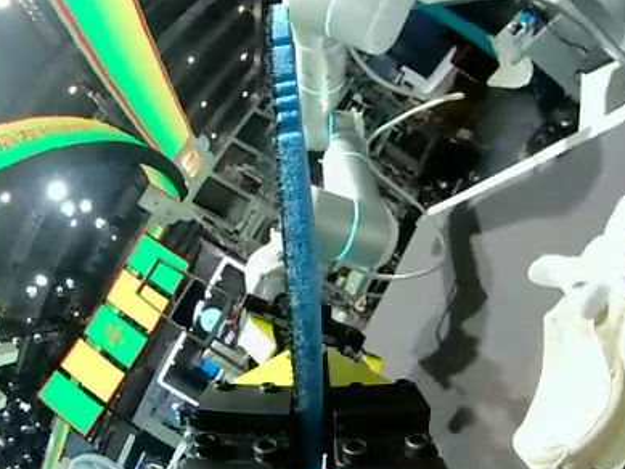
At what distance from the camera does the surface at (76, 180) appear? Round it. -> 421 centimeters
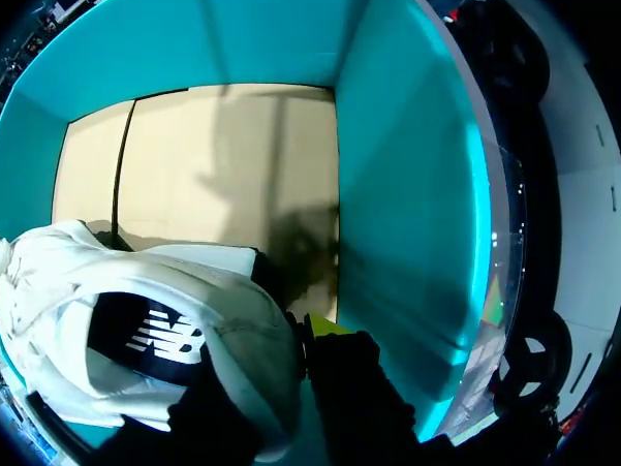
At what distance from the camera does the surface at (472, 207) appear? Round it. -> 5 centimeters
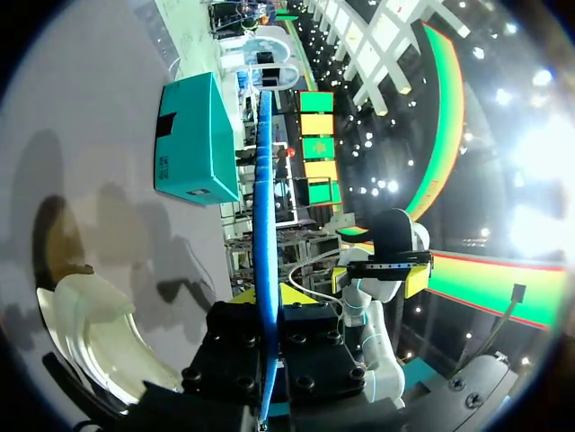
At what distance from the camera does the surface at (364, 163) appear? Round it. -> 571 centimeters
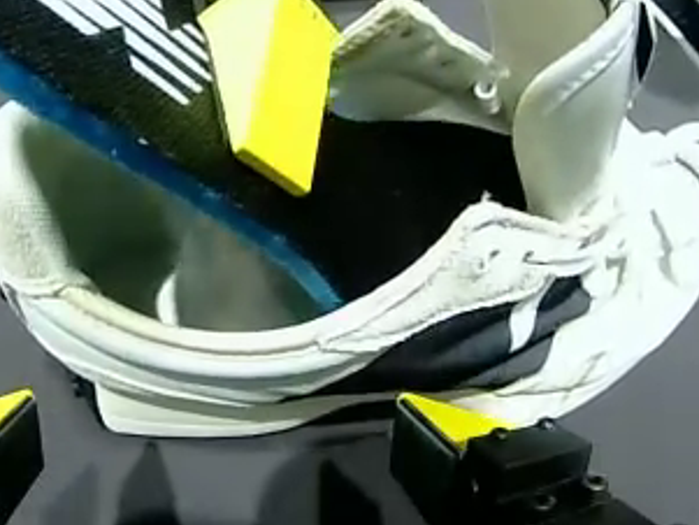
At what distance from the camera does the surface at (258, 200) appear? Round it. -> 8 centimeters
